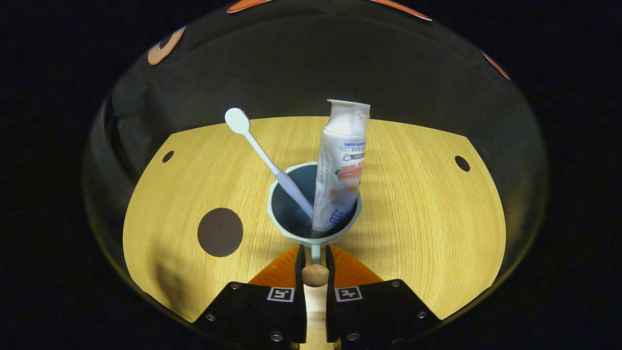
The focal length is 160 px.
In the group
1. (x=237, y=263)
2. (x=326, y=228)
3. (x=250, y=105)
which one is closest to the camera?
(x=326, y=228)

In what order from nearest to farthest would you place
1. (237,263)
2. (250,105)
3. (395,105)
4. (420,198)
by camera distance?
(237,263) → (420,198) → (395,105) → (250,105)

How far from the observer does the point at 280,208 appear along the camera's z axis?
158 mm

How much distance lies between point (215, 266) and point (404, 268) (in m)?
0.282

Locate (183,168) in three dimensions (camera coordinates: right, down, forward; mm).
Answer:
(-331, -30, 297)

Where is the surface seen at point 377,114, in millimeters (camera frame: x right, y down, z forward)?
(173, -193, 353)

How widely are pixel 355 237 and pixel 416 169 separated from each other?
0.642 ft

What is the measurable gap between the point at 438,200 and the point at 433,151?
0.155 meters

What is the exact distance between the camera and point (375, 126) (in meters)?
0.343

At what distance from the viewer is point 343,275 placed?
84mm

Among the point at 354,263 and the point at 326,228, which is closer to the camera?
the point at 354,263

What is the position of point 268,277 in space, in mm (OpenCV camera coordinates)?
(-29, 75, 82)

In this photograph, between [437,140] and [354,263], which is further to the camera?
[437,140]

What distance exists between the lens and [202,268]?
16.3 cm

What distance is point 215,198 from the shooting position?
9.58 inches

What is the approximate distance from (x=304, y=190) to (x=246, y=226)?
12.0 centimetres

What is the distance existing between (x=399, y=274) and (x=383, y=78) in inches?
16.34

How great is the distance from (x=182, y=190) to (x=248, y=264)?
23.9cm

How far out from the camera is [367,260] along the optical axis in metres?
0.174

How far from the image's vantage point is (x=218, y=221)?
21.6 cm

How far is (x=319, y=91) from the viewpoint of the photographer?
1.025 feet

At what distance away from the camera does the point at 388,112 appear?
336 mm

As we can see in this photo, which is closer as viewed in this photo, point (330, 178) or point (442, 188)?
point (330, 178)
